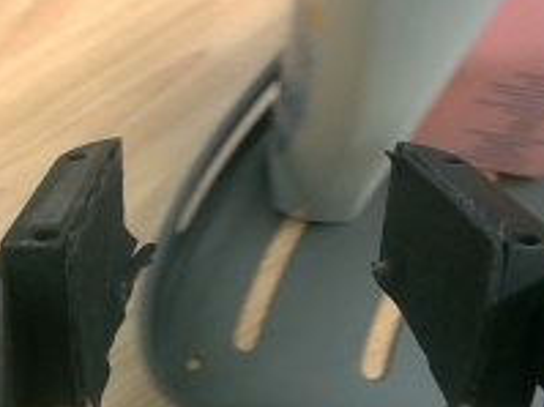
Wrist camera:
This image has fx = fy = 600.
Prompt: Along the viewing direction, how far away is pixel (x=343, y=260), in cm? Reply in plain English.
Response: Looking through the camera, pixel (x=343, y=260) is about 20.3cm away.

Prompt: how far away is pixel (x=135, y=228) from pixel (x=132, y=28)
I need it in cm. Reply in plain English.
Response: Pixel (x=132, y=28) and pixel (x=135, y=228) are 8.4cm apart.

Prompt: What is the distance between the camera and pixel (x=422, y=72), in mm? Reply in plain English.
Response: Pixel (x=422, y=72) lies at roughly 120mm from the camera.

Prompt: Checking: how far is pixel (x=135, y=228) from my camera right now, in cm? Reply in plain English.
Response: Relative to the camera, pixel (x=135, y=228) sits at a depth of 20.2cm.

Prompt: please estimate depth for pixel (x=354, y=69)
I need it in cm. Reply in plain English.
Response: From where the picture was taken, pixel (x=354, y=69) is about 12.4cm away.

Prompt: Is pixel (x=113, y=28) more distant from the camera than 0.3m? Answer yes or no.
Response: no

